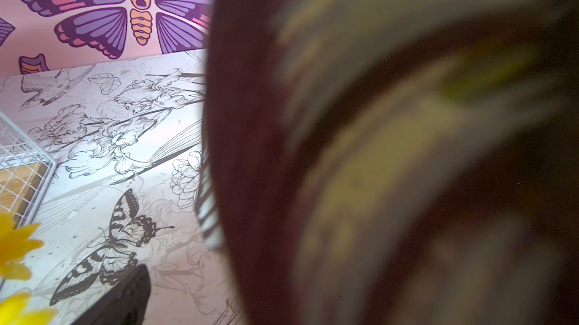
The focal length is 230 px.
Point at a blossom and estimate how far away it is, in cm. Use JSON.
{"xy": [184, 183], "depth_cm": 22.4}
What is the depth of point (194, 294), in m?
0.166
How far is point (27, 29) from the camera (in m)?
0.360
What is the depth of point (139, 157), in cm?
24.8
